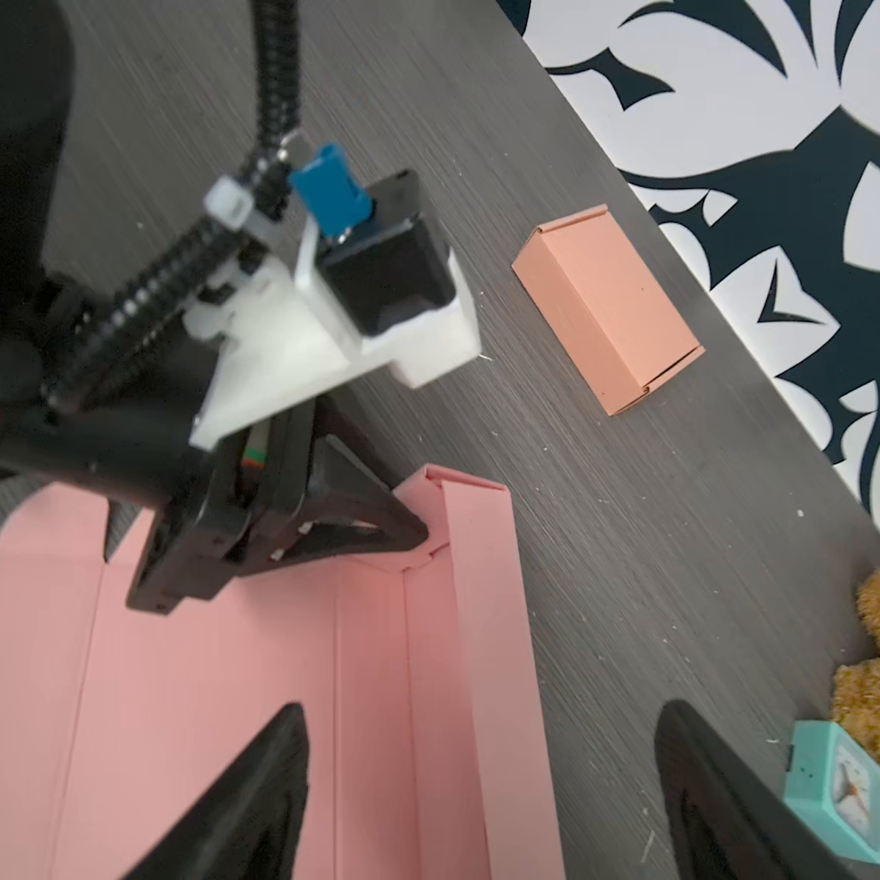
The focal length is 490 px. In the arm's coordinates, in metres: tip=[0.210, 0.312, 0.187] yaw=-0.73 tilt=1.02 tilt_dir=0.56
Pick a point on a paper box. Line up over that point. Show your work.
Paper box: at (111, 704)
Spot straight below the gripper: (327, 727)
Error right in the picture ≈ -0.089 m
Error up in the picture ≈ 0.009 m
Picture right, in the arm's axes = (cos(yaw), sin(yaw)) = (cos(-0.73), sin(-0.73)) = (0.745, -0.667)
Picture up, in the arm's axes = (-sin(yaw), cos(yaw)) = (0.667, 0.745)
Move = error right × picture right + error up × picture up = -0.089 × (0.745, -0.667) + 0.009 × (0.667, 0.745) = (-0.060, 0.066) m
New position = tip + move = (0.210, 0.312) + (-0.060, 0.066) = (0.150, 0.378) m
Length of the move = √((-0.060)² + 0.066²) = 0.089 m
Lined up before the move (within 0.02 m)? 0.089 ≥ 0.02, so no
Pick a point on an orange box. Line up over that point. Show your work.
Orange box: at (585, 276)
Spot straight below the gripper: (327, 727)
Error right in the picture ≈ 0.150 m
Error up in the picture ≈ 0.300 m
Picture right, in the arm's axes = (cos(yaw), sin(yaw)) = (cos(-0.73), sin(-0.73)) = (0.745, -0.667)
Picture up, in the arm's axes = (-sin(yaw), cos(yaw)) = (0.667, 0.745)
Move = error right × picture right + error up × picture up = 0.150 × (0.745, -0.667) + 0.300 × (0.667, 0.745) = (0.312, 0.123) m
New position = tip + move = (0.210, 0.312) + (0.312, 0.123) = (0.522, 0.435) m
Length of the move = √(0.312² + 0.123²) = 0.335 m
Lined up before the move (within 0.02 m)? 0.335 ≥ 0.02, so no
